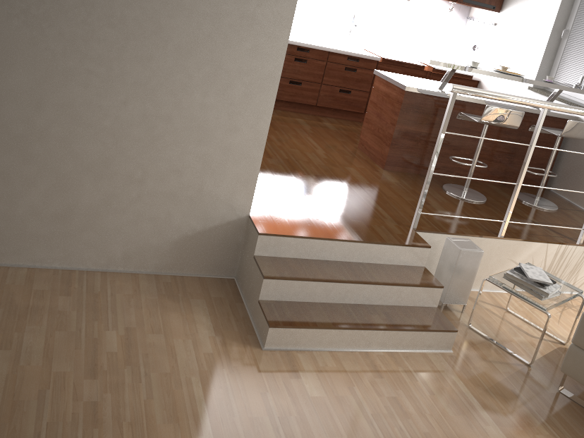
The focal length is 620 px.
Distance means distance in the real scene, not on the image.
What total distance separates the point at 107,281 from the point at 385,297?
1680mm

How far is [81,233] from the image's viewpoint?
3674 mm

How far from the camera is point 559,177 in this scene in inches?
243

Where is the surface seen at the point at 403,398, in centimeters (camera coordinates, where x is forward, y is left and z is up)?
(337, -58, -93)

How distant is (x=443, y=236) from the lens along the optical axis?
4.47 meters

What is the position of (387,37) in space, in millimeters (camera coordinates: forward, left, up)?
(7519, -1198, 2270)

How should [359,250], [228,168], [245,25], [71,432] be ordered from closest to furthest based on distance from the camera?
[71,432], [245,25], [228,168], [359,250]

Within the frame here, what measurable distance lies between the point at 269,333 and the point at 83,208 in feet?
4.25

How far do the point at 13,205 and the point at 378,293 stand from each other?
2.19m

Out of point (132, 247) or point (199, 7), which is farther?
point (132, 247)

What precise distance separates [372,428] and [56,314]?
1709 millimetres

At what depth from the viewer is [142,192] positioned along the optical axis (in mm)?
3669

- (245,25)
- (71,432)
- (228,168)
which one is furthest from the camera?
(228,168)

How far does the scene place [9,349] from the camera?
9.85 ft

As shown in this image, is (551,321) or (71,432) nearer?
(71,432)

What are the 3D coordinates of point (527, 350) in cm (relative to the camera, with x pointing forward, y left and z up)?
(413, -152, -84)

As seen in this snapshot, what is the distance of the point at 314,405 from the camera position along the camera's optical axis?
3149mm

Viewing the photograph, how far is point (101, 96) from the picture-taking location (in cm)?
336

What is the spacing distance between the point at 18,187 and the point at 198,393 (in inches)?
60.2

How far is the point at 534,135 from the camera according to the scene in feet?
14.3

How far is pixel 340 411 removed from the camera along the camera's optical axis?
10.4 feet

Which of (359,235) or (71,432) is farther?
(359,235)

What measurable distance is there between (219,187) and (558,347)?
98.3 inches
